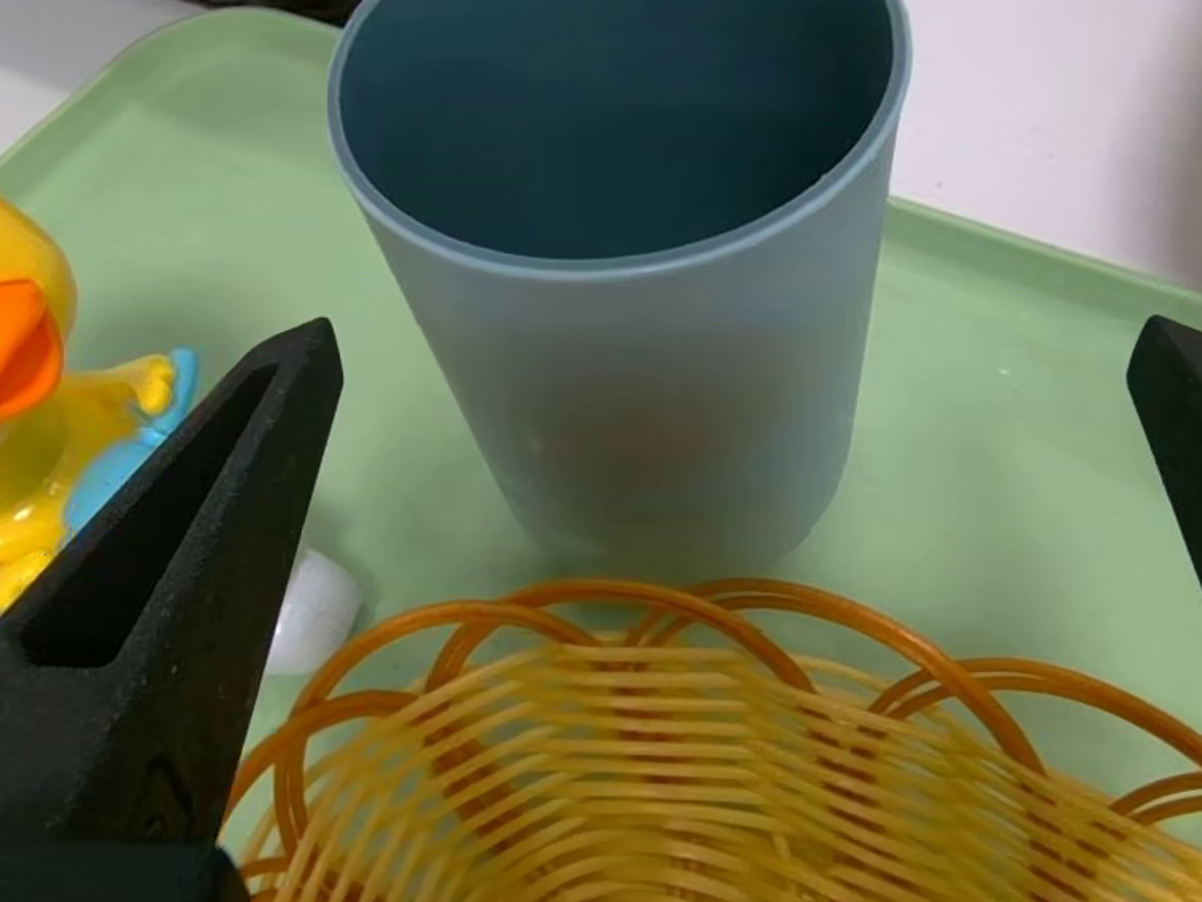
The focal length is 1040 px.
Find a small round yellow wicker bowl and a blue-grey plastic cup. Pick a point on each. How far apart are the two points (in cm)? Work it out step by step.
Small round yellow wicker bowl: pixel (730, 787), depth ≈ 15.1 cm
Blue-grey plastic cup: pixel (628, 213), depth ≈ 18.7 cm
Gap across the image ≈ 9.2 cm
Depth gap = 18.7 - 15.1 = 3.6 cm
Straight-line distance = sqrt(gap across the image^2 + depth gap^2) = sqrt(9.2^2 + 3.6^2) = 9.9 cm
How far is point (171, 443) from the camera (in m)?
0.095
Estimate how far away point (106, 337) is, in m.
0.251
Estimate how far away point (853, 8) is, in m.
0.132
